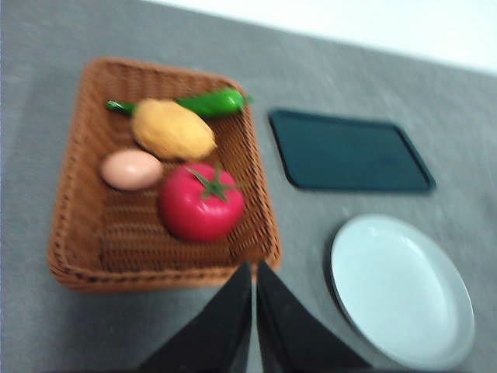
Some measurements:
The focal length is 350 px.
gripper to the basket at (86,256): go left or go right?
left
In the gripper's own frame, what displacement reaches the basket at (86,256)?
left 149 mm, down 96 mm and forward 166 mm
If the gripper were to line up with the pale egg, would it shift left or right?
left
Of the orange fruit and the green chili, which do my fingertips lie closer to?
the orange fruit
